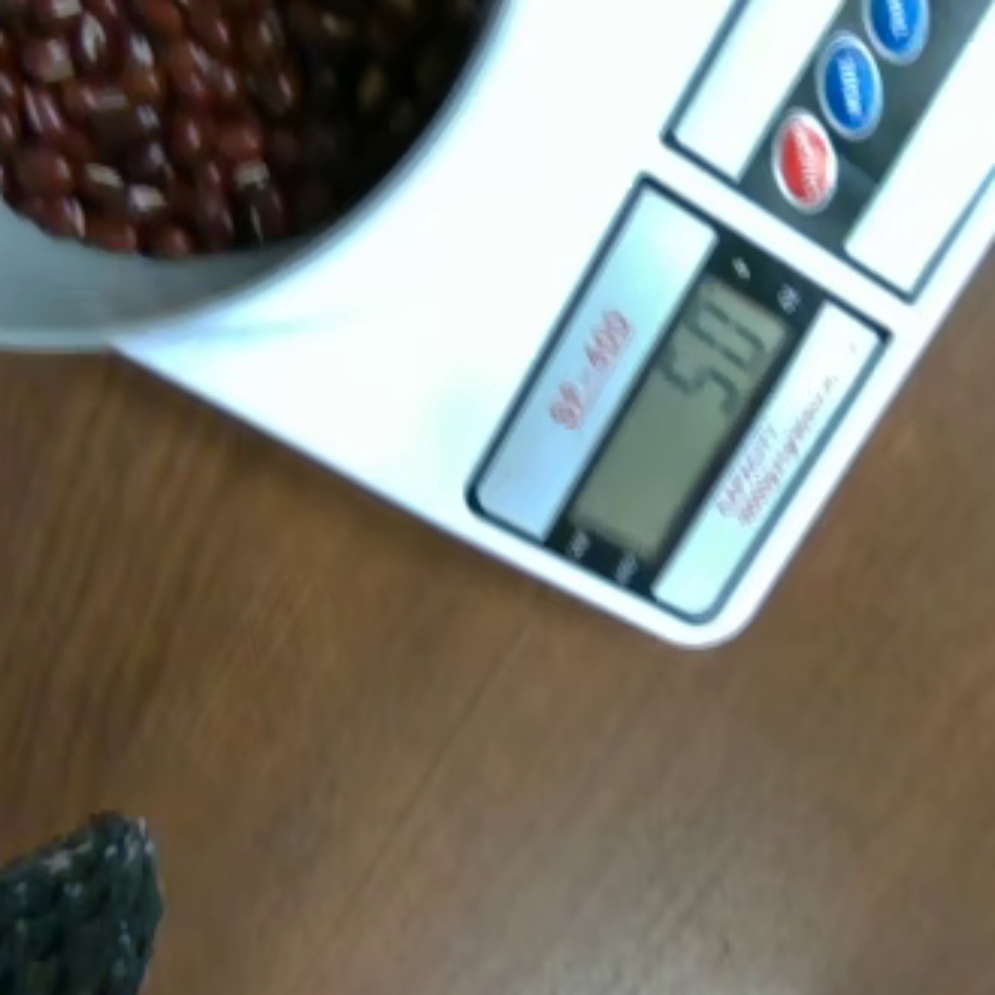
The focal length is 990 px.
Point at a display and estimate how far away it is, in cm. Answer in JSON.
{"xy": [724, 352], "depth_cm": 18.1}
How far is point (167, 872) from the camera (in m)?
0.23
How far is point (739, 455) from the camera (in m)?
0.19
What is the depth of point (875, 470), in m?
0.21
